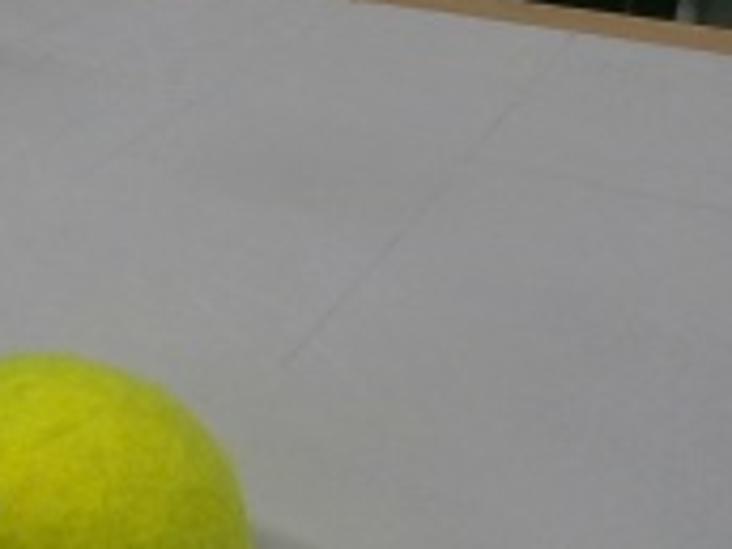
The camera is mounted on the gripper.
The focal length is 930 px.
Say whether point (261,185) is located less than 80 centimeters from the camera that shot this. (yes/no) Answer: yes
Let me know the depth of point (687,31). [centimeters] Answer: 49.3 centimeters
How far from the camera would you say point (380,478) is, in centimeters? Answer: 20.6 centimeters
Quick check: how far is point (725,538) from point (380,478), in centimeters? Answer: 7.4 centimeters
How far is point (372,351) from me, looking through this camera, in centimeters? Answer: 24.5 centimeters
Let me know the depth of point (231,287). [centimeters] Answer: 26.9 centimeters
